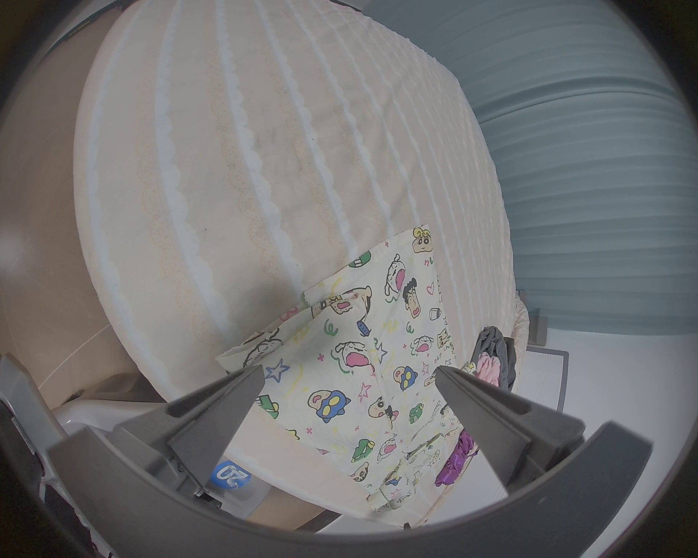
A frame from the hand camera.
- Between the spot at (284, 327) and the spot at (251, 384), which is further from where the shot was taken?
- the spot at (284, 327)
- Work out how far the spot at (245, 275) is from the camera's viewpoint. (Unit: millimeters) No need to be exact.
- 152 millimeters
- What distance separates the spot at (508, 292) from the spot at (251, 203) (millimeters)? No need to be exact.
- 1141 millimeters
